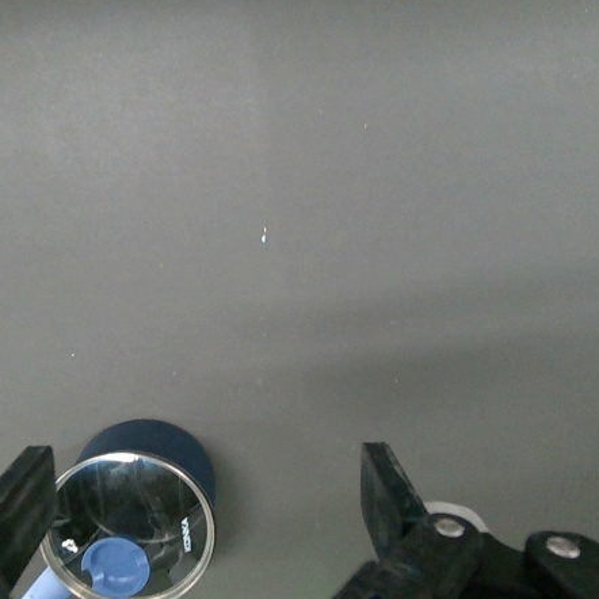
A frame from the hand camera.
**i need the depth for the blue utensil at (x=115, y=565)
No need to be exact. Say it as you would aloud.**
Forty-six centimetres

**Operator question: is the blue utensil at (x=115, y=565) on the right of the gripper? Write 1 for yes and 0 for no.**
0

